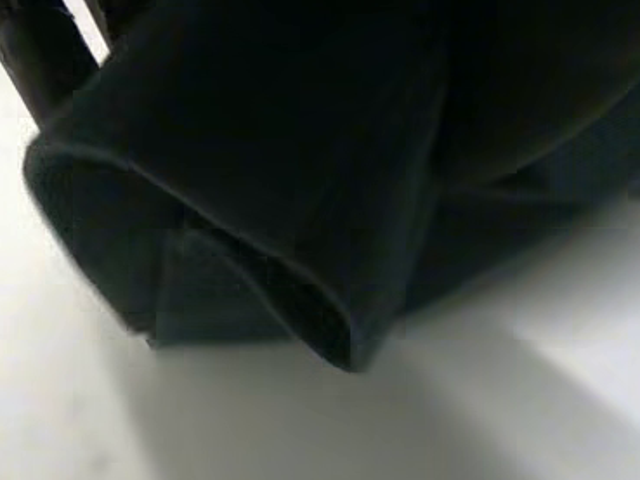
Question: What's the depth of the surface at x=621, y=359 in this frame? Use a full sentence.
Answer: In camera coordinates, the surface at x=621, y=359 has a depth of 16.6 cm.

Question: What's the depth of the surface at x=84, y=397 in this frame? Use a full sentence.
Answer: In camera coordinates, the surface at x=84, y=397 has a depth of 20.3 cm.

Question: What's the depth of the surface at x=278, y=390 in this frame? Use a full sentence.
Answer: In camera coordinates, the surface at x=278, y=390 has a depth of 18.5 cm.

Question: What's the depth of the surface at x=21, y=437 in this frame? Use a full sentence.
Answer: In camera coordinates, the surface at x=21, y=437 has a depth of 20.0 cm.

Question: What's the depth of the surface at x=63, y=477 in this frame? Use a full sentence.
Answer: In camera coordinates, the surface at x=63, y=477 has a depth of 18.5 cm.

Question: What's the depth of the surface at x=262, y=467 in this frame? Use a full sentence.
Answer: In camera coordinates, the surface at x=262, y=467 has a depth of 17.0 cm.

